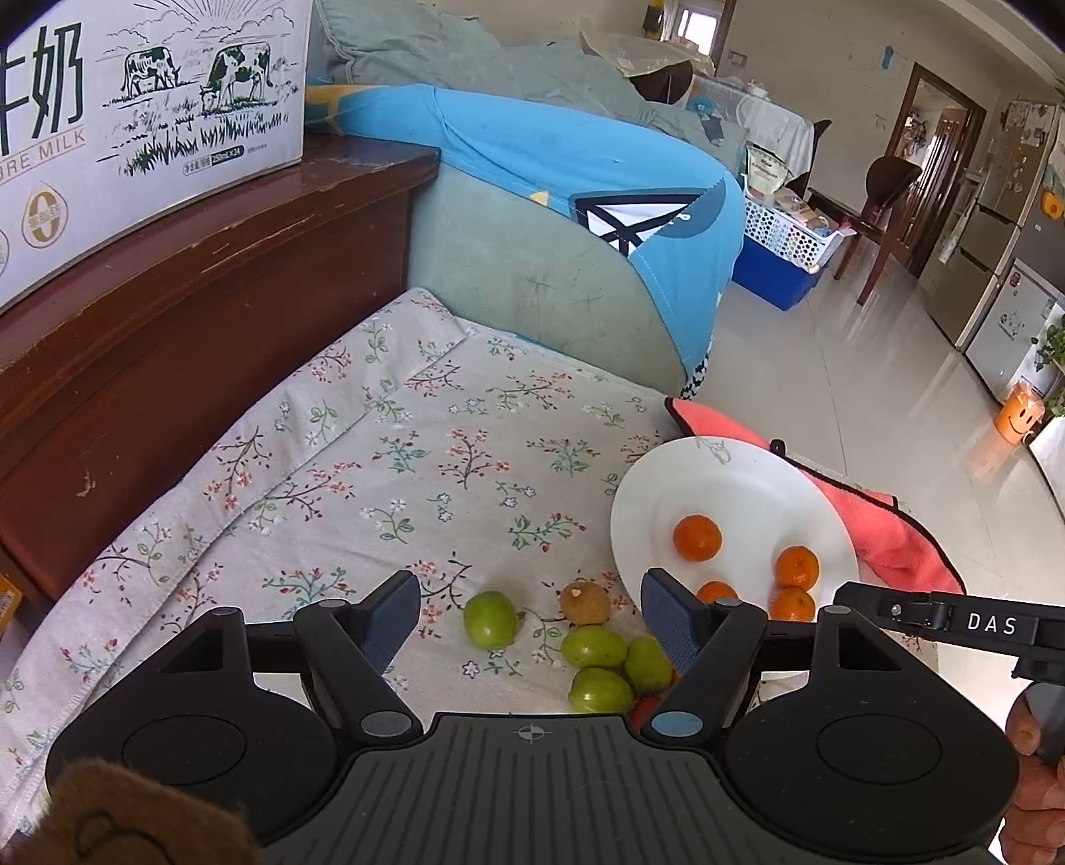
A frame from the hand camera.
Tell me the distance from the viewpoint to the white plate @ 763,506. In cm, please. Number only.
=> 37.4
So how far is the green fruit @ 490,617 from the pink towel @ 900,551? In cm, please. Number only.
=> 36.0
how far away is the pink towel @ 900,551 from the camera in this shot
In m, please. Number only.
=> 0.350
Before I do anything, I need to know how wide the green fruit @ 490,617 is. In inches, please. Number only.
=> 1.2
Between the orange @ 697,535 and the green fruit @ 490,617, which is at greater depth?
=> orange
